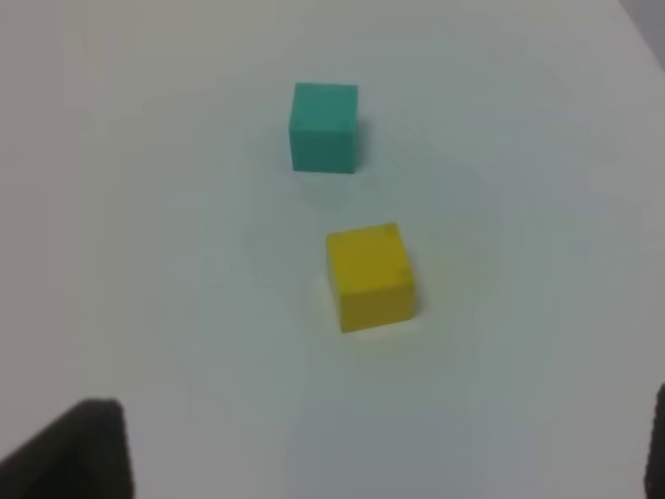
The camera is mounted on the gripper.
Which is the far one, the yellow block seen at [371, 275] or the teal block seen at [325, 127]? the teal block
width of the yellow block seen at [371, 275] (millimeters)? 44 mm
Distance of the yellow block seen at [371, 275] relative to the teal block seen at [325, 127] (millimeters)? 120 mm
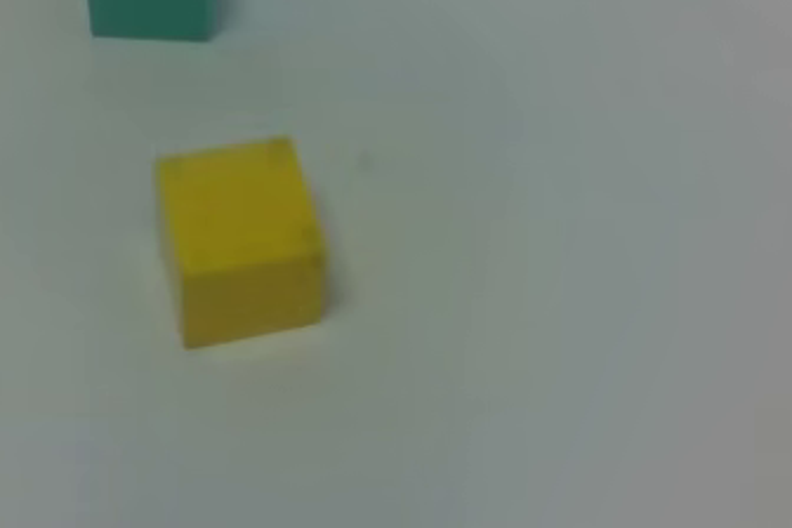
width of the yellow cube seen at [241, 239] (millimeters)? 44 mm
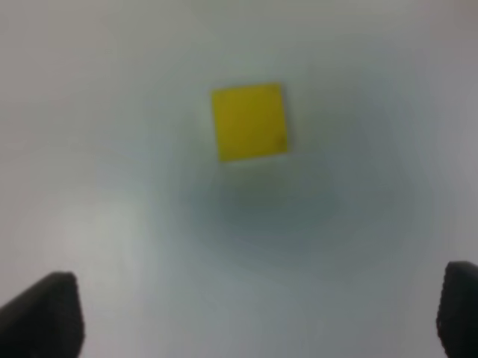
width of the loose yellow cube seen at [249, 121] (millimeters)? 42 mm
